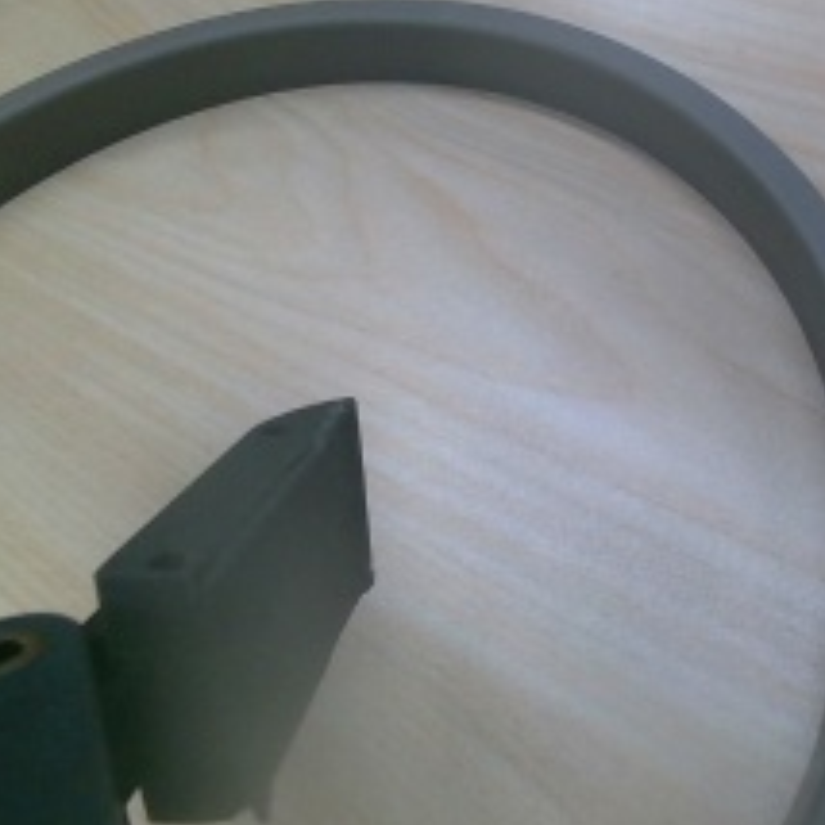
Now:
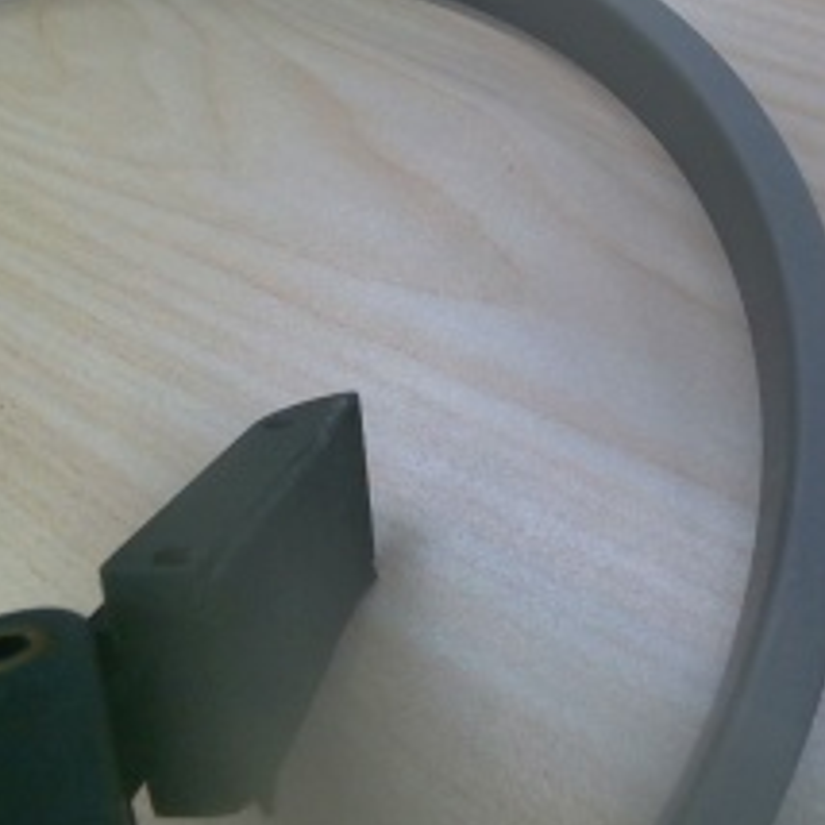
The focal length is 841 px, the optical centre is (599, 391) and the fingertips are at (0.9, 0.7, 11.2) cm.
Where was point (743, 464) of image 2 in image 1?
out of view
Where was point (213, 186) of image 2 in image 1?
[359, 295]
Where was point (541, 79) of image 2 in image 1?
[639, 185]
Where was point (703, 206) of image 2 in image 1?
[789, 304]
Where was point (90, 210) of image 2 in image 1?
[258, 318]
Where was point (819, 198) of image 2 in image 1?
out of view
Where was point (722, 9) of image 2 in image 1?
[802, 110]
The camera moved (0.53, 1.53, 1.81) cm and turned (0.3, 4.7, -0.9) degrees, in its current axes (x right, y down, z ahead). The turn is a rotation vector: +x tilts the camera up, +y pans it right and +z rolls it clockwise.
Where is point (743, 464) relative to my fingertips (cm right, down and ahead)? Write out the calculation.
In image 1: out of view, so can't triangulate
Depth by eye ≈ 11.1 cm
Right of the camera = (x - centre x) * depth / focal length = (743 - 599) * 11.1 / 841 = 1.9 cm
Down from the camera = (y - centre y) * depth / focal length = (464 - 391) * 11.1 / 841 = 1.0 cm
Offset = (right, down, depth) - fingertips = (1.9, 1.0, 11.1) - (0.9, 0.7, 11.2) = (1.0, 0.3, -0.1) cm
Would the fingertips close on that exact spot? yes
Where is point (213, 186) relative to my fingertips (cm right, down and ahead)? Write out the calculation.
In image 1: (359, 295)
Lens distortion: small
Corrected for the turn = (359, 295) rotated by (-0.3, -4.7, 0.9) degrees = (284, 292)
Shift in y = 292 - 186 = 106 px
Pixels from centre = 292 - 391 = -99 px
Depth = (focal length * move down - pixels from centre * move ahead) / shift = (841 * 1.53 - (-99) * 1.81) / 106 = (1286.73 - (-179.19)) / 106 = 1465.92 / 106 = 13.8 cm
Right of the camera = (x - centre x) * depth / focal length = (213 - 599) * 13.8 / 841 = -6.3 cm
Down from the camera = (y - centre y) * depth / focal length = (186 - 391) * 13.8 / 841 = -3.4 cm
Offset = (right, down, depth) - fingertips = (-6.3, -3.4, 13.8) - (0.9, 0.7, 11.2) = (-7.2, -4.1, 2.6) cm
Would the fingertips close on that exact spot? no
